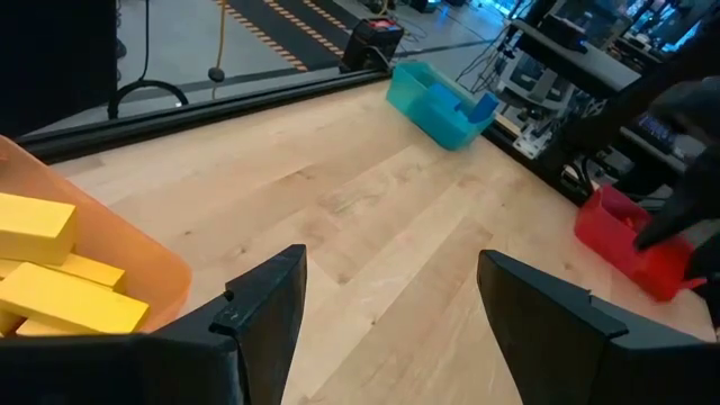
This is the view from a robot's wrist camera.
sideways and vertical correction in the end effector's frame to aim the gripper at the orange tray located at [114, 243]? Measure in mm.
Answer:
191 millimetres to the left; 60 millimetres down
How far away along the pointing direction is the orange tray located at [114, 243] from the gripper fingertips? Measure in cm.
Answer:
14.0 centimetres
